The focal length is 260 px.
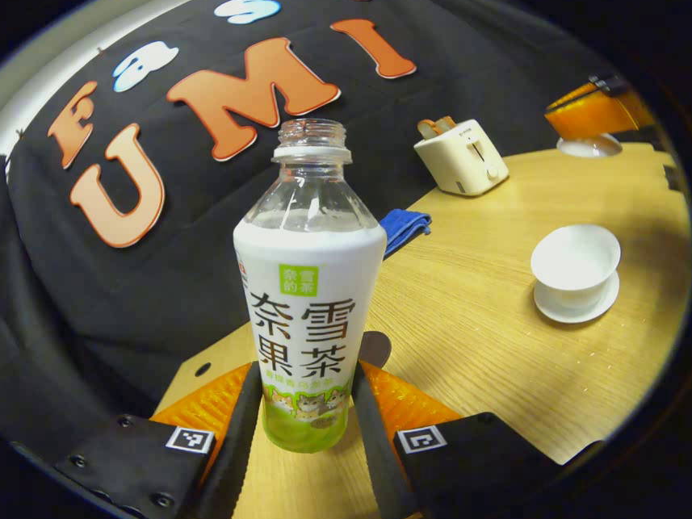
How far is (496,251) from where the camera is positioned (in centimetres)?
34.7

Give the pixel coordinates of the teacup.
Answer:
[575, 257]

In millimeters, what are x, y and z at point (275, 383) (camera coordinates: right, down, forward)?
(-31, 67, 105)

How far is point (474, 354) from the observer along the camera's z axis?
22.1 cm

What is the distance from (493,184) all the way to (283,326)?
0.61 m

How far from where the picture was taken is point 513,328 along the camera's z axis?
217mm

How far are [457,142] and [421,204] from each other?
24.1cm

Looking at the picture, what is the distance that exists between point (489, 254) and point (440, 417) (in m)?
0.33

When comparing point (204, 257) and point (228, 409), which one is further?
point (204, 257)

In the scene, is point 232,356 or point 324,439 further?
point 232,356

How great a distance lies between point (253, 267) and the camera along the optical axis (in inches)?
3.30

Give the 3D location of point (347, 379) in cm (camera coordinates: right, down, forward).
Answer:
(0.3, 6.7, 11.5)

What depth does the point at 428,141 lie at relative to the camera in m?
0.54

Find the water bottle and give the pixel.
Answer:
(309, 286)

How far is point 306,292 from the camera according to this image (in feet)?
0.27

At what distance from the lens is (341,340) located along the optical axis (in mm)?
98

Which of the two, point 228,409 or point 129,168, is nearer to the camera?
point 228,409

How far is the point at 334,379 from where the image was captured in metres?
0.11

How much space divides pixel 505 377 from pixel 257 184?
62.3cm
